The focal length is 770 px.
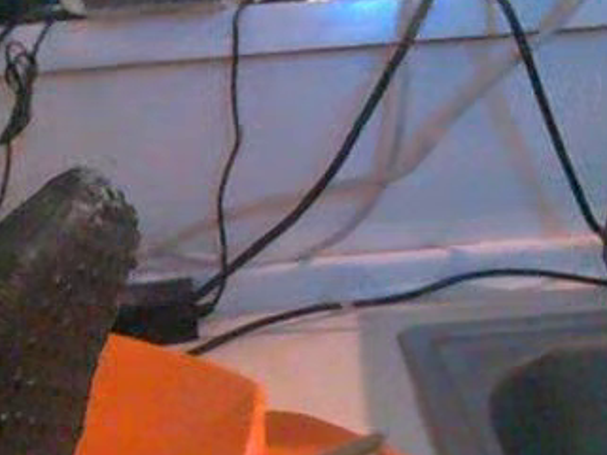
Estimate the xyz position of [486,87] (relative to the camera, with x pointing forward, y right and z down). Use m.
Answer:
(0.553, 0.134, -0.102)

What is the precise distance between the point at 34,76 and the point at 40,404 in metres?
0.526

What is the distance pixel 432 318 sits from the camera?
56.8 centimetres

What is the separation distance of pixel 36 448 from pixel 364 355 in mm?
459

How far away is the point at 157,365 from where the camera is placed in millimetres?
371

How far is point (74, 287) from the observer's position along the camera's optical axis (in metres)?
0.084

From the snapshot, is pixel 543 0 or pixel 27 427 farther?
pixel 543 0

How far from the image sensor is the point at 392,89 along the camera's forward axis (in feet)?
1.803

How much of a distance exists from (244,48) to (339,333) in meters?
0.216

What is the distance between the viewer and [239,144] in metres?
0.558

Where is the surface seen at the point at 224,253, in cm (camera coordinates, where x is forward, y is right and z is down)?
(58.0, -6.0, 1.9)

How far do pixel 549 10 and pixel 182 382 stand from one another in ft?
1.202

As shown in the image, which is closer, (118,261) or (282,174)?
(118,261)

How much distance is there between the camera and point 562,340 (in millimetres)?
525

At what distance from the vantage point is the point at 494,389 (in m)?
0.473

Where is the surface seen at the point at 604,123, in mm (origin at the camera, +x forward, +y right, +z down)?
(560, 222, -77)

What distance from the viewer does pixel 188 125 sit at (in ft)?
1.833

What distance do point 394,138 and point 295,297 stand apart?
0.470 feet

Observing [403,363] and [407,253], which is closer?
[403,363]

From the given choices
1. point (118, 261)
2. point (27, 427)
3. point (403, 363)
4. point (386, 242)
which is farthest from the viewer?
point (386, 242)

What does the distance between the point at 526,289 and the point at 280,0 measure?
29.1 centimetres

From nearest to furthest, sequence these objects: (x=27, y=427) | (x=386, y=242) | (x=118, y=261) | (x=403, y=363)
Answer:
(x=27, y=427) < (x=118, y=261) < (x=403, y=363) < (x=386, y=242)

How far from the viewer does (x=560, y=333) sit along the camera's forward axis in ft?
1.749
